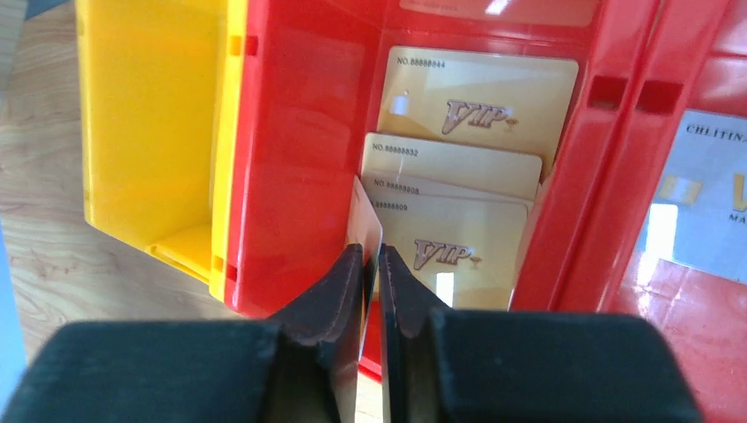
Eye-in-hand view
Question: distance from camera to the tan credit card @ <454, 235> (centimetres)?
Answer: 18.1 centimetres

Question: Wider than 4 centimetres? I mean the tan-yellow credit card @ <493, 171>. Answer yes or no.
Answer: No

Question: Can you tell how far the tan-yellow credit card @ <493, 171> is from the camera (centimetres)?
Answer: 16.9 centimetres

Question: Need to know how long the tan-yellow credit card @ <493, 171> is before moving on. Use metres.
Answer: 0.085 metres

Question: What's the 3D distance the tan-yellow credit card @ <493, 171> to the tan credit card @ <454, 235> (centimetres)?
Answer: 3.5 centimetres

